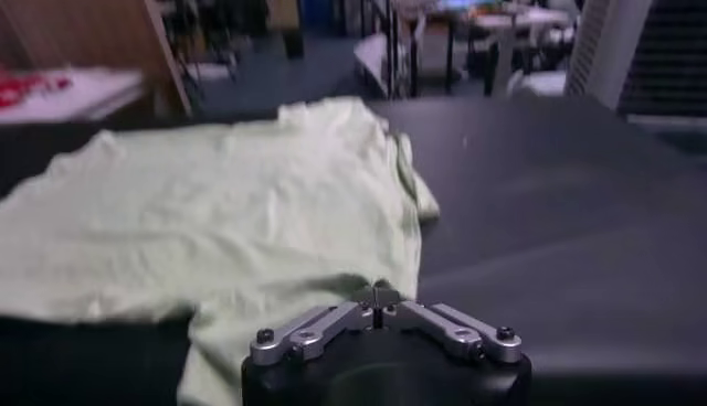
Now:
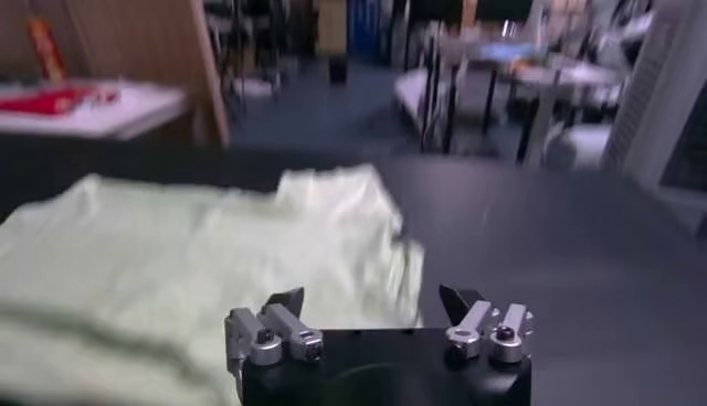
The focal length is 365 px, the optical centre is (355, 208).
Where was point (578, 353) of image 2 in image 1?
[561, 238]
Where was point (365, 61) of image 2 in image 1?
[319, 32]
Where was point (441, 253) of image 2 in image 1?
[427, 177]
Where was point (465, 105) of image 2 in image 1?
[426, 65]
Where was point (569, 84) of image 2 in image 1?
[526, 24]
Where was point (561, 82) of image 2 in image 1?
[518, 22]
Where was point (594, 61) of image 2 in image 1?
[546, 5]
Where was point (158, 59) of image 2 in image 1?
[105, 42]
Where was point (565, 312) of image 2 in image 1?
[545, 209]
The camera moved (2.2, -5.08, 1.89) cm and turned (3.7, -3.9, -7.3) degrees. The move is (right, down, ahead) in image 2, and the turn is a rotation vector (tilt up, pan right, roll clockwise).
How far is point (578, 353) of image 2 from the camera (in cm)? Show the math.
Same point in image 1: (561, 238)
Lens distortion: small
Corrected for the turn = (561, 238) rotated by (-3.7, 3.9, 7.3) degrees = (590, 293)
Disparity in y = 293 − 353 = -60 px
Pixels from centre = 293 − 208 = 85 px
Depth = (focal length × move down − pixels from centre × move ahead) ÷ disparity = (365 × (-5.08) − 85 × 1.89) ÷ (-60) = (-1854.2 − 160.65) ÷ (-60) = -2014.85 ÷ (-60) = 33.6 cm
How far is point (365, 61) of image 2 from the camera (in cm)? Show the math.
Same point in image 1: (319, 32)
Lens distortion: small
Corrected for the turn = (319, 32) rotated by (-3.7, 3.9, 7.3) degrees = (365, 59)
Disparity in y = 59 − 61 = -2 px, too small to triangulate
Depth ≈ 674.6 cm
